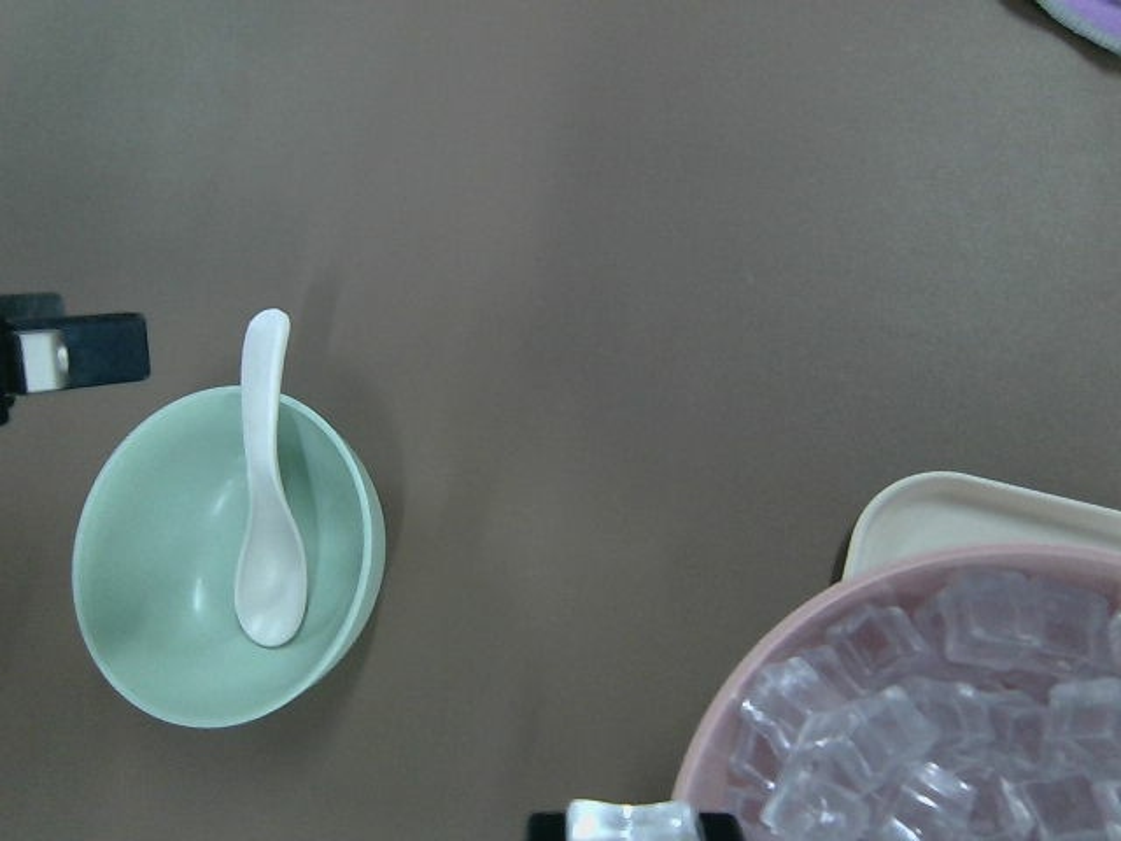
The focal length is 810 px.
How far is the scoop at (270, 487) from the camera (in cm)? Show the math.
Physical size ≈ 15.1 cm
Edge pixels: (270, 309), (270, 645)
Apparent size = 645 − 309 = 336 px
Distance = focal length × physical size ÷ apparent size = 810 × 15.1 ÷ 336 = 36.4 cm
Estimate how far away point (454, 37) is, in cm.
41.9
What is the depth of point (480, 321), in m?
0.38
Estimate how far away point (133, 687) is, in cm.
32.7
